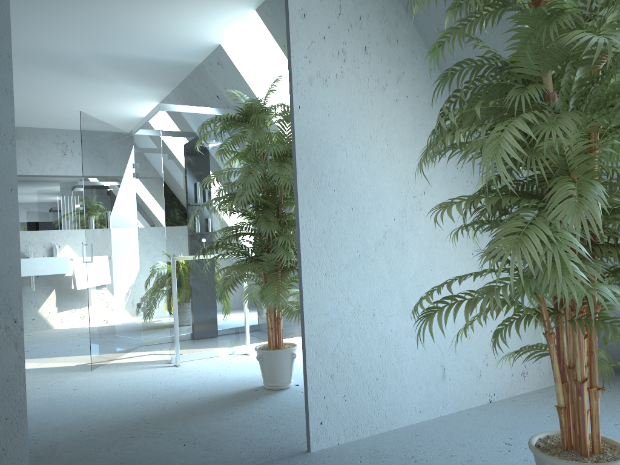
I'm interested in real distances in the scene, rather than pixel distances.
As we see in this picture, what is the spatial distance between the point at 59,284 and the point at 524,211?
1.56 metres

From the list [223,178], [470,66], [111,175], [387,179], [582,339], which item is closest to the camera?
[582,339]

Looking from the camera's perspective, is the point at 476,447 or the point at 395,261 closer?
the point at 476,447

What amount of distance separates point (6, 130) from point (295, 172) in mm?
1130

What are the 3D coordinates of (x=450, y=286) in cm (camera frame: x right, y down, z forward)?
(42, 16, 162)

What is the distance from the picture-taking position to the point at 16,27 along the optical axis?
6.17ft

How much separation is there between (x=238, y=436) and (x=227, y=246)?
79cm

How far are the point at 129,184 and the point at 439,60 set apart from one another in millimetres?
1717

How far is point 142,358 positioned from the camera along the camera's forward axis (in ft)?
6.73

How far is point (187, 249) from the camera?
2155mm

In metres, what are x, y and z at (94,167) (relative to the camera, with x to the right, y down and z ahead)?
(-0.80, -0.24, 1.99)

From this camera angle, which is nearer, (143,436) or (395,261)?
(143,436)

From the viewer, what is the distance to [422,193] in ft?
9.06

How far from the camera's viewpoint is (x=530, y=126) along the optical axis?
1549 millimetres

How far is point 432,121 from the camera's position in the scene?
2.81 meters

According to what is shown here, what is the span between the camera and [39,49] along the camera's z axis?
191 cm

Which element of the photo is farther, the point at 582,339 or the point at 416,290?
the point at 416,290

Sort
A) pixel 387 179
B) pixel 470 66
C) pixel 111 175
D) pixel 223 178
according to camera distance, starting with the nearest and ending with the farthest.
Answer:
1. pixel 470 66
2. pixel 111 175
3. pixel 223 178
4. pixel 387 179

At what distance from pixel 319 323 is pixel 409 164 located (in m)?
0.93

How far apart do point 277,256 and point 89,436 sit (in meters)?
1.00

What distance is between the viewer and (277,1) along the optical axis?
2.40m

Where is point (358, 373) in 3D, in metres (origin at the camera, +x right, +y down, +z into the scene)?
(0.23, 0.66, 2.52)

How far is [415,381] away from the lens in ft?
8.82
